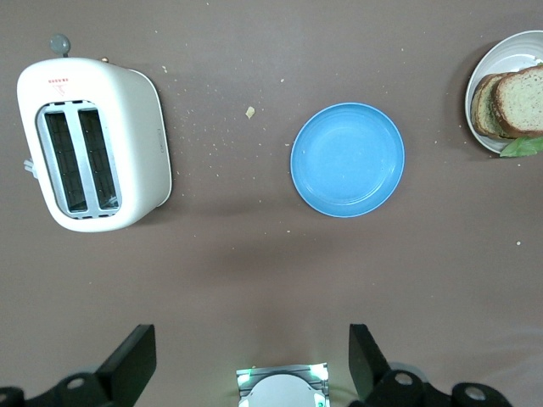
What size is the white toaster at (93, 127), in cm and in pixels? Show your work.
Real size ≈ 21.5 cm
Opposite edges: (80, 57), (114, 229)
Size in the image = √((114 - 80)² + (229 - 57)²) = 175 px
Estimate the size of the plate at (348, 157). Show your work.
Real size ≈ 19.7 cm
Opposite edges: (347, 103), (347, 216)
Size in the image = 216 - 103 = 113 px
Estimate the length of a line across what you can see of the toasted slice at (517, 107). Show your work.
Real size ≈ 10.1 cm
Opposite edges: (517, 72), (517, 137)
Size in the image = 137 - 72 = 65 px
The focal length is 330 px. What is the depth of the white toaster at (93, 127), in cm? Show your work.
Depth = focal length · real size / size in the image = 330 · 21.5 / 175 = 40.5 cm
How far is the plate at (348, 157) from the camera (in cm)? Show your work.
Depth = focal length · real size / size in the image = 330 · 19.7 / 113 = 57.5 cm
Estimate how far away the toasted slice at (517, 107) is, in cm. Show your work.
Depth = focal length · real size / size in the image = 330 · 10.1 / 65 = 51.3 cm
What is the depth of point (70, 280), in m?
0.633
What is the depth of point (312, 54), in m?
0.540
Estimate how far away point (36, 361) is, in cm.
68.0
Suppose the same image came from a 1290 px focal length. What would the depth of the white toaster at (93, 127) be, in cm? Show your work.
Depth = focal length · real size / size in the image = 1290 · 21.5 / 175 = 158.5 cm
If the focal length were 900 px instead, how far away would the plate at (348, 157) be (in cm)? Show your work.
Depth = focal length · real size / size in the image = 900 · 19.7 / 113 = 156.9 cm
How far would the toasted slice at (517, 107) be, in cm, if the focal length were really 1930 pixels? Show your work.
Depth = focal length · real size / size in the image = 1930 · 10.1 / 65 = 299.9 cm
